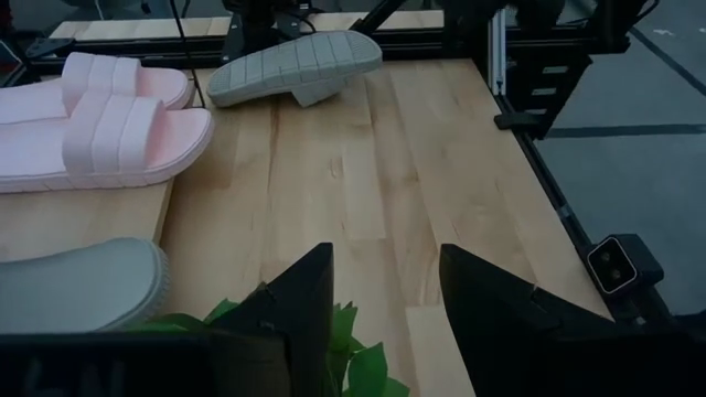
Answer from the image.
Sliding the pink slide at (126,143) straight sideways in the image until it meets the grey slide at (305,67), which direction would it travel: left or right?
right

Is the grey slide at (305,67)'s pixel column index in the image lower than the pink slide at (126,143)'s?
no

